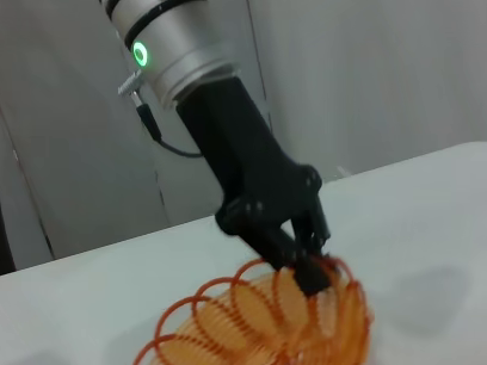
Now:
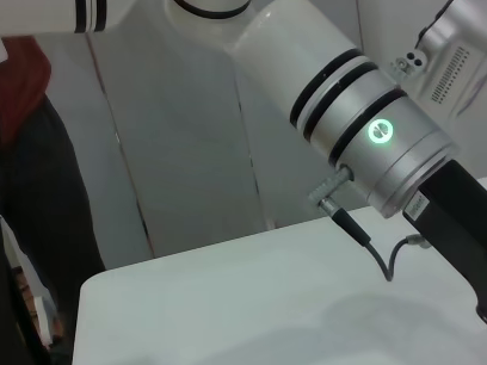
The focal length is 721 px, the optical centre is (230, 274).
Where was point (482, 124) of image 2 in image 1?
[374, 124]
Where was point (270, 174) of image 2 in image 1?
[175, 184]
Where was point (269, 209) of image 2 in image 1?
[176, 218]
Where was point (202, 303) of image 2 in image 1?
[99, 302]
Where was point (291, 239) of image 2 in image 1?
[190, 235]
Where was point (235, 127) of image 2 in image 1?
[138, 137]
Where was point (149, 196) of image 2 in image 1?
[52, 209]
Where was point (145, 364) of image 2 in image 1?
out of view
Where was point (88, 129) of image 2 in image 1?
out of view
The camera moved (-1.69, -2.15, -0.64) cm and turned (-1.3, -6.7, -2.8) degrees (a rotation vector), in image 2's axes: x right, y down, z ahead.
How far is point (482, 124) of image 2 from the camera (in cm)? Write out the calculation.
Match in image 1: (374, 124)
Lens distortion: small
Corrected for the turn = (374, 124) rotated by (1.3, 6.7, 2.8) degrees = (473, 111)
Disparity in y = 111 - 124 = -13 px
Pixels from centre = 111 - 274 = -163 px
Depth = (focal length × move down - pixels from centre × move ahead) / disparity = (721 × (-2.15) - (-163) × (-0.64)) / (-13) = (-1550.15 - 104.32) / (-13) = -1654.47 / (-13) = 127.3 cm
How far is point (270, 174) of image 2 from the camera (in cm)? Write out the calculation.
Match in image 1: (175, 184)
Lens distortion: small
Corrected for the turn = (175, 184) rotated by (1.3, 6.7, 2.8) degrees = (264, 167)
Disparity in y = 167 - 174 = -7 px, too small to triangulate
Estimated depth ≈ 216.7 cm
